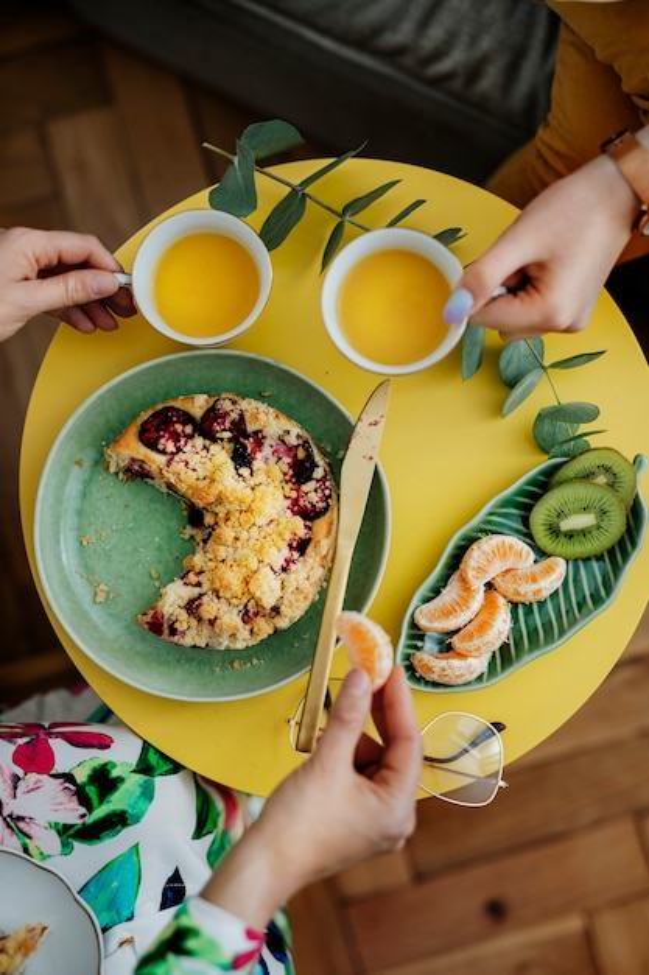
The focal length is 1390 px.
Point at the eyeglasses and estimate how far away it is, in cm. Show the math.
Pixel: (447, 754)
Edge pixels: (296, 709), (501, 771)
Size in pixels = sqrt((501 - 296)^2 + (771 - 709)^2) = 214 px
Actual size ≈ 14.0 cm
Distance = focal length * actual size / size in pixels = 1390 * 14.0 / 214 = 90.9 cm
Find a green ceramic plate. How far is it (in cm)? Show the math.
Pixel: (147, 530)
Edge pixels: (128, 682), (228, 352)
Size in pixels = sqrt((228 - 128)^2 + (682 - 352)^2) = 345 px
Actual size ≈ 22.5 cm
Distance = focal length * actual size / size in pixels = 1390 * 22.5 / 345 = 90.7 cm
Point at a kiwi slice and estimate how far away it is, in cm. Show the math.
Pixel: (578, 519)
Edge pixels: (529, 527), (626, 513)
Size in pixels = sqrt((626 - 529)^2 + (527 - 513)^2) = 98 px
Actual size ≈ 6.3 cm
Distance = focal length * actual size / size in pixels = 1390 * 6.3 / 98 = 89.4 cm
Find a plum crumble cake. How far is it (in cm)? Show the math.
Pixel: (234, 514)
Edge pixels: (209, 396), (259, 639)
Size in pixels = sqrt((259 - 209)^2 + (639 - 396)^2) = 248 px
Actual size ≈ 15.8 cm
Distance = focal length * actual size / size in pixels = 1390 * 15.8 / 248 = 88.6 cm
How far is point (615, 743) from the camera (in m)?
1.19
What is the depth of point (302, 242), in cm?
92.8
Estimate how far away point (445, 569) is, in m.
0.91
